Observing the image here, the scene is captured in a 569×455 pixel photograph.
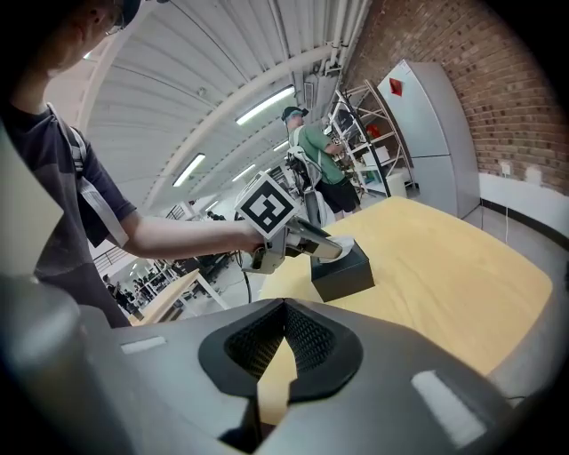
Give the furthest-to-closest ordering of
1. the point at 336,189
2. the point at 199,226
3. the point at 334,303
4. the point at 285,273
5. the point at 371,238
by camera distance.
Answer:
the point at 336,189, the point at 285,273, the point at 371,238, the point at 334,303, the point at 199,226

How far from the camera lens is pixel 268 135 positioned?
13.055ft

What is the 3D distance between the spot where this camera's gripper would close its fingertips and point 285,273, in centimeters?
35.0

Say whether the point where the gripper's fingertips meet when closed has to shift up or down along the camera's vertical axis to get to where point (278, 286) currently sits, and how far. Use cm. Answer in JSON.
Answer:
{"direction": "down", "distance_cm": 11.7}

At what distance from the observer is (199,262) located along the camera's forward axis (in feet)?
11.08

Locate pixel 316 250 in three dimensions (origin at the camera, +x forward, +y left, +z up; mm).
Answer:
(219, -54, -30)

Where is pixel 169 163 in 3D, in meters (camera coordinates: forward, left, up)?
(2.280, 2.587, 1.553)

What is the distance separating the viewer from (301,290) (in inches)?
13.33

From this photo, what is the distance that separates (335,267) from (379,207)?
0.41 metres

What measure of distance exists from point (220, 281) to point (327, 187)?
10.215 ft

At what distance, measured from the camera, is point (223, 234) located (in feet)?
0.69

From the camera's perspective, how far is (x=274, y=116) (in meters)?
3.08

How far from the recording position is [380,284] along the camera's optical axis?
0.23 meters

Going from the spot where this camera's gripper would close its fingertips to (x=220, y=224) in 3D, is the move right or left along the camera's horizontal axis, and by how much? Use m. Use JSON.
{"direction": "left", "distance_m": 0.099}

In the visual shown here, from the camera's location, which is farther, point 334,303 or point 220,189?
point 220,189

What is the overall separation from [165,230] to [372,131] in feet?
9.14

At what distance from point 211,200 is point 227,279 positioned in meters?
3.53

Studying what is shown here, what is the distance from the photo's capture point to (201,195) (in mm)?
4634

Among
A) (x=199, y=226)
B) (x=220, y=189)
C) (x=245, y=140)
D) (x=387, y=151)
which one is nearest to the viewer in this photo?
(x=199, y=226)

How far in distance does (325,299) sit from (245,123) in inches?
153.51

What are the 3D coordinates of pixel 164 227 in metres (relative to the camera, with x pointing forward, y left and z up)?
(0.192, 0.214, 0.009)

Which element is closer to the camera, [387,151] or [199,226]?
[199,226]

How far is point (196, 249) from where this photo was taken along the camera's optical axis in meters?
0.21

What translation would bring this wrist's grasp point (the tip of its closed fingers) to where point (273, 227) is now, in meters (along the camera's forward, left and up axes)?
(0.070, 0.008, 0.059)

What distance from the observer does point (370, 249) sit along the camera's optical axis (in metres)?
0.33

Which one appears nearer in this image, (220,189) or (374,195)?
(374,195)

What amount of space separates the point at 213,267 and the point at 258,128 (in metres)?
4.33
